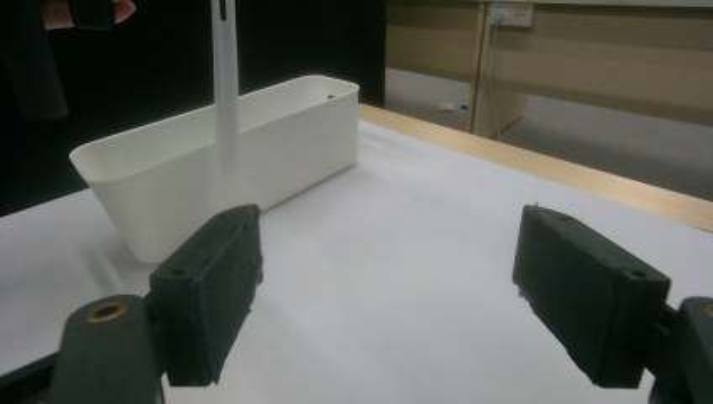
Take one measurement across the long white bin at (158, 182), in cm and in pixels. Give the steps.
Actual size ~ 25.8 cm
Edges: (104, 208), (356, 130)
Size in the image = sqrt((356 - 104)**2 + (208 - 130)**2) = 264 px
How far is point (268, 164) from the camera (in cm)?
35.9
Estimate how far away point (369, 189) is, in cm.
41.1
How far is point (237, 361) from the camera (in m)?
0.25
